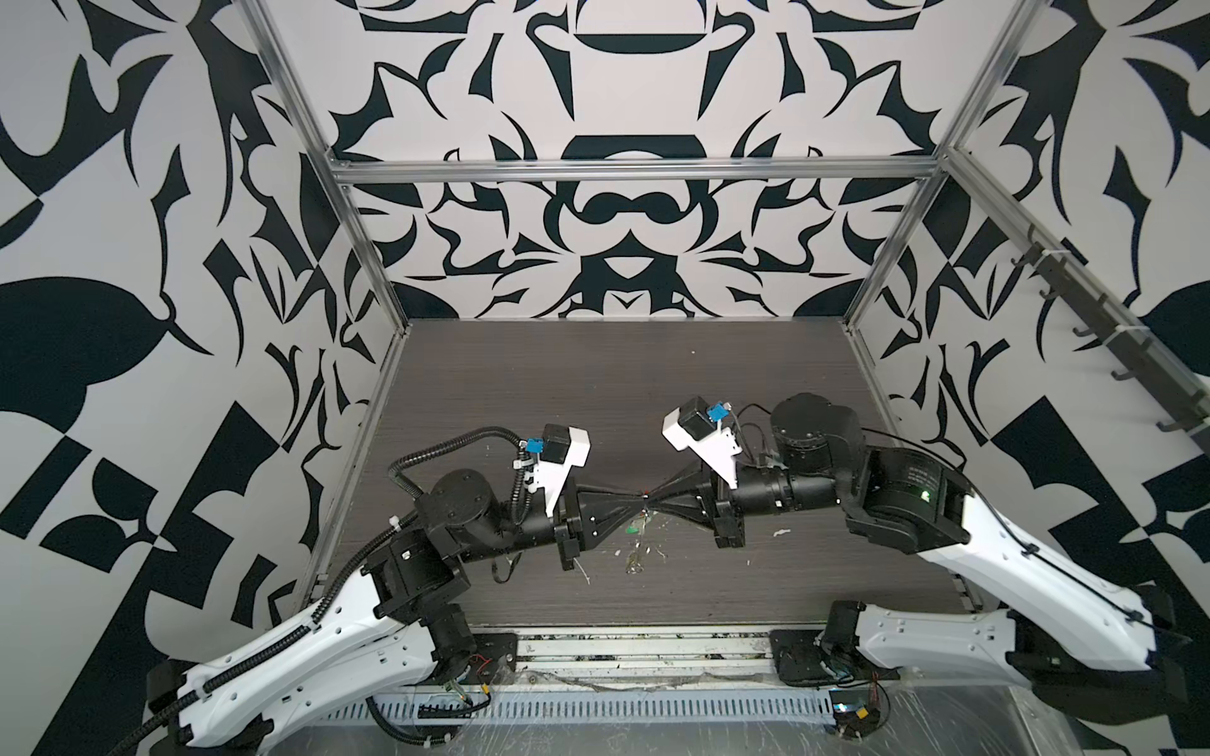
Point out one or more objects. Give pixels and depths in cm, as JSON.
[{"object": "green circuit board", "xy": [856, 712], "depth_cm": 71.1}, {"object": "aluminium front rail", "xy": [653, 657], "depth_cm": 76.8}, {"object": "white slotted cable duct", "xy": [794, 705], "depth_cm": 71.7}]
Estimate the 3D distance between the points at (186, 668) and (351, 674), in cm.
17.3
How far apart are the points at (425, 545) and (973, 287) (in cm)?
99.1
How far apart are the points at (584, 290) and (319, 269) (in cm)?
58.4
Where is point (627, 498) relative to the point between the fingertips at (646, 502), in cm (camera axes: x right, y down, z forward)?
-2.2, -0.6, -0.7
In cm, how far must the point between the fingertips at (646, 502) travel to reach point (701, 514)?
6.3
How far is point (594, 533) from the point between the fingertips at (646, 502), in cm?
6.7
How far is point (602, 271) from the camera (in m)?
1.17
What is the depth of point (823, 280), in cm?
118.5
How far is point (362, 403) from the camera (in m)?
1.11
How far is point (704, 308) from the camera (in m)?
1.26
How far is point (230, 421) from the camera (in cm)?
70.6
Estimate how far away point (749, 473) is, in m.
0.48
